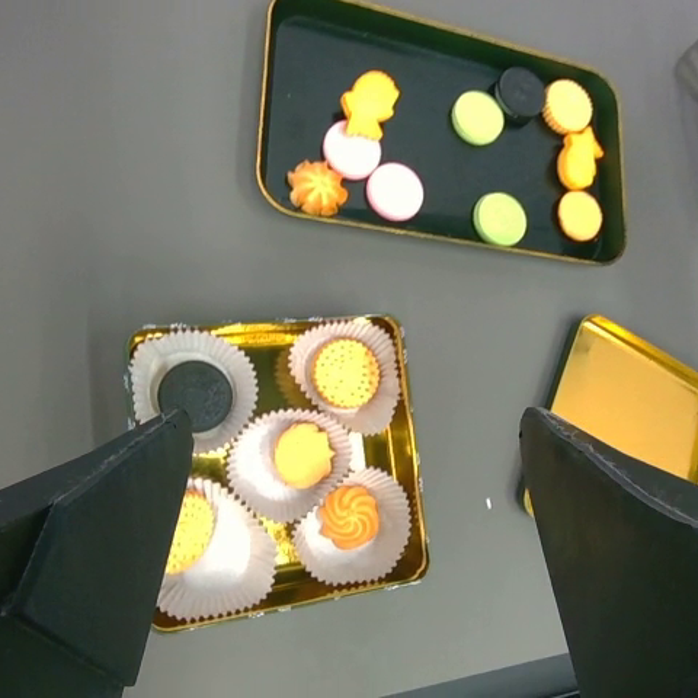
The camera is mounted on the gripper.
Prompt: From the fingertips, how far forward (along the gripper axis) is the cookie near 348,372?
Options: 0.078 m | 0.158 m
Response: 0.158 m

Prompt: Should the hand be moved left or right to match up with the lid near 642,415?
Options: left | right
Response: right

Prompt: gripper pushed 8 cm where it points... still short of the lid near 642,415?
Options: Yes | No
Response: Yes

